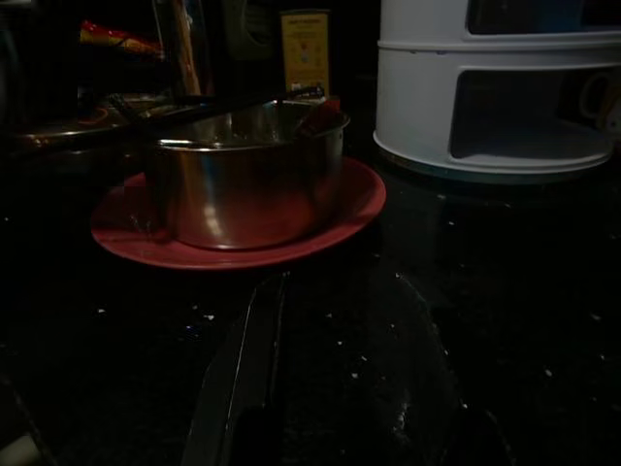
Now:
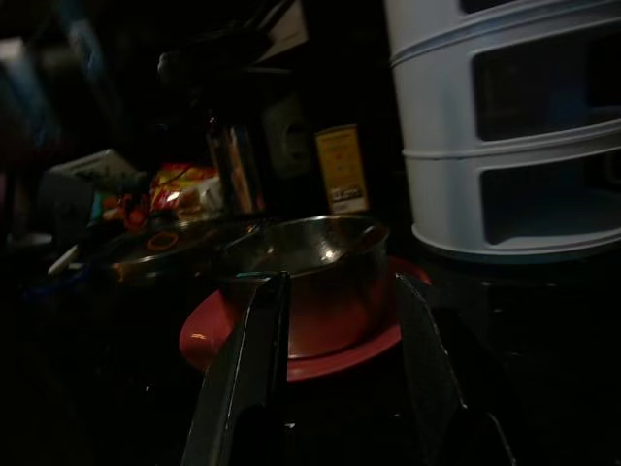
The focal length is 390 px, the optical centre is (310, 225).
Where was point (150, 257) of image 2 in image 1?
[75, 132]
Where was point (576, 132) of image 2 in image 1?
[574, 39]
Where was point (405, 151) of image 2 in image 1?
[381, 41]
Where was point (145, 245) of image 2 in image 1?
[69, 117]
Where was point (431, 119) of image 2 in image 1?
[417, 0]
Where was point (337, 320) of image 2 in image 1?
[277, 212]
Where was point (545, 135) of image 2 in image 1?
[540, 37]
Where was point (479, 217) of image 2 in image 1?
[448, 126]
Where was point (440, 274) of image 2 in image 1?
[395, 182]
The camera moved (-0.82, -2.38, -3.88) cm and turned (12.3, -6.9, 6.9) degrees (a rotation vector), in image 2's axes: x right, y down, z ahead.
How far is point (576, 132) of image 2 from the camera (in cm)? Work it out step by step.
In image 1: (574, 39)
Lens distortion: small
Corrected for the turn = (574, 39) rotated by (-12.3, 6.9, -6.9) degrees = (601, 90)
Parallax in y = 90 - 132 = -42 px
Pixels from centre = 90 - 225 = -135 px
Depth = (focal length · move down - pixels from centre · move ahead) / parallax = (390 · (-2.38) - (-135) · (-3.88)) / (-42) = (-928.2 - 523.8) / (-42) = -1452 / (-42) = 34.6 cm
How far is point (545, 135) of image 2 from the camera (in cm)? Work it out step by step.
In image 1: (540, 37)
Lens distortion: small
Corrected for the turn = (540, 37) rotated by (-12.3, 6.9, -6.9) degrees = (565, 94)
Parallax in y = 94 - 135 = -41 px
Pixels from centre = 94 - 225 = -131 px
Depth = (focal length · move down - pixels from centre · move ahead) / parallax = (390 · (-2.38) - (-131) · (-3.88)) / (-41) = (-928.2 - 508.28) / (-41) = -1436.48 / (-41) = 35.0 cm
